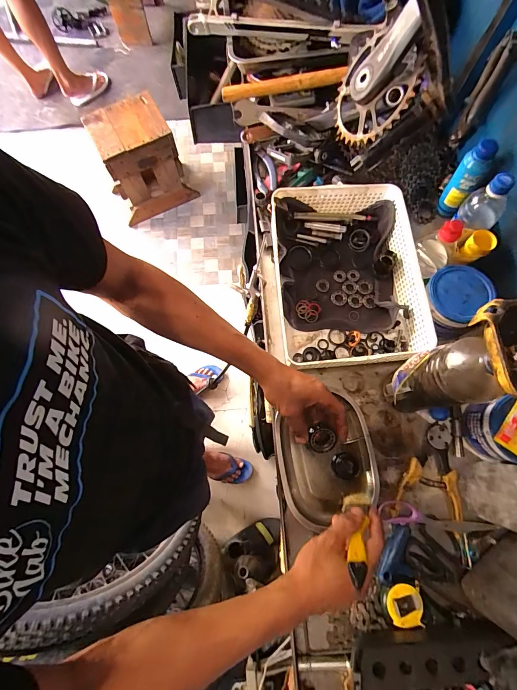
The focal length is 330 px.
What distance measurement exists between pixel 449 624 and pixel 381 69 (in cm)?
75.7

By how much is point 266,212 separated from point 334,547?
60.2 cm

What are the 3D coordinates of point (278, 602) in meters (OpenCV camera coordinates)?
(0.022, 0.288, 0.366)

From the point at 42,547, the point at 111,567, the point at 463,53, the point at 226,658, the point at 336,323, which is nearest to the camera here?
the point at 42,547

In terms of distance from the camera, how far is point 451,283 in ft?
1.775

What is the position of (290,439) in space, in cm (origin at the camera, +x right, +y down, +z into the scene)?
(5.5, 16.2, 56.3)

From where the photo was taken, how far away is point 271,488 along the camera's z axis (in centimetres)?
129.5

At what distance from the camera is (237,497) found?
4.260 ft

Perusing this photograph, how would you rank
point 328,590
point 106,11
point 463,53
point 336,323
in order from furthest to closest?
1. point 106,11
2. point 463,53
3. point 336,323
4. point 328,590

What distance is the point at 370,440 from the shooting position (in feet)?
1.802

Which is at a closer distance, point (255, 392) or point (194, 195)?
point (255, 392)

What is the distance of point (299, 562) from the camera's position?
397 millimetres

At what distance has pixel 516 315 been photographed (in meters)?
0.305

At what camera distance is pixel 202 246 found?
1.592 metres

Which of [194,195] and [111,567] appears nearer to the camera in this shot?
[111,567]

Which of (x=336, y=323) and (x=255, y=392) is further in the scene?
(x=255, y=392)

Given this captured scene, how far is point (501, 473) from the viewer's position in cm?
53.5

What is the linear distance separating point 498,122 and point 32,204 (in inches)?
27.84

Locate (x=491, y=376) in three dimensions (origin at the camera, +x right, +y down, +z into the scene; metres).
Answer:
(0.250, 0.034, 0.352)

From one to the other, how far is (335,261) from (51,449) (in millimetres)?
555

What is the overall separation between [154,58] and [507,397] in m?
2.326

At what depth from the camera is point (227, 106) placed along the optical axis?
2.952 ft

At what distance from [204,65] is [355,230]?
33.94 inches
